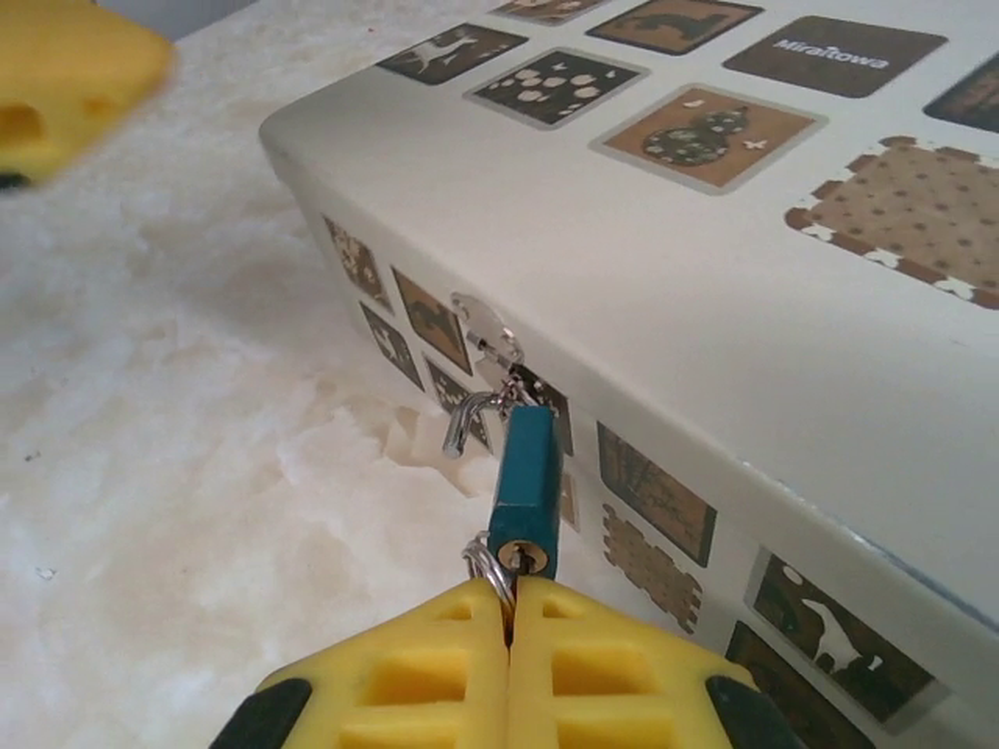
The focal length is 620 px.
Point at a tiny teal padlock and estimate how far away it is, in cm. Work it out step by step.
Pixel: (522, 542)
Edge pixels: (497, 488), (559, 493)
Size in pixels = √((559 − 497)² + (493 − 488)²) = 62 px
Real size ≈ 1.0 cm
Distance = focal length × real size / size in pixels = 620 × 1.0 / 62 = 10.0 cm
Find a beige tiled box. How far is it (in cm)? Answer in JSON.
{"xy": [720, 209], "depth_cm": 11.9}
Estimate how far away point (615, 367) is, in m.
0.097
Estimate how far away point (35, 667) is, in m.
0.168
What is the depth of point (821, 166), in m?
0.123
